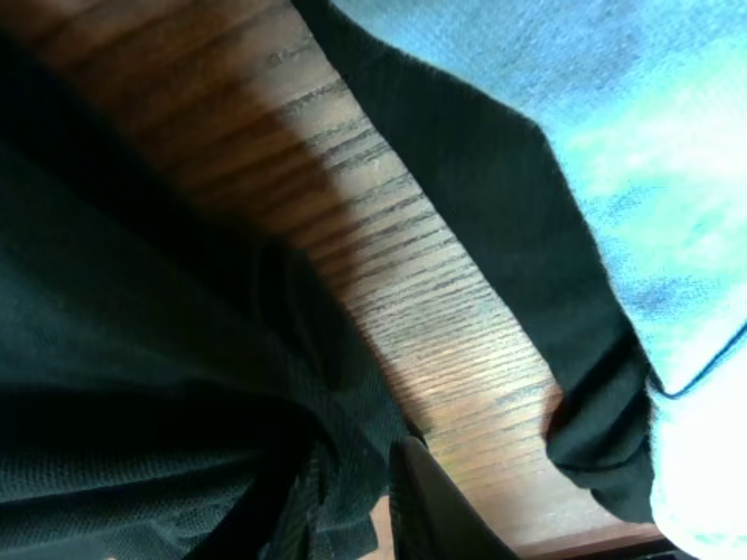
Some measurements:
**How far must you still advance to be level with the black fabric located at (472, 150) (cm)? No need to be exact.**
1cm

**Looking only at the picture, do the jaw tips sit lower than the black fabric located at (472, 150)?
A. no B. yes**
B

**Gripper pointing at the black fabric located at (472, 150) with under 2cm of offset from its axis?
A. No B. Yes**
A

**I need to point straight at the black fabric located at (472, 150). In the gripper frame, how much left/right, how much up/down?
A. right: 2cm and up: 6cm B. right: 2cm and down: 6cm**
A

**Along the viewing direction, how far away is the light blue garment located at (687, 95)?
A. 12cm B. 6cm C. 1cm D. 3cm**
B

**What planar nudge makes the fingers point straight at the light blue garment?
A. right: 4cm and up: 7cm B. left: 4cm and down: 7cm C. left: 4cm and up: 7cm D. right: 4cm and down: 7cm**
A

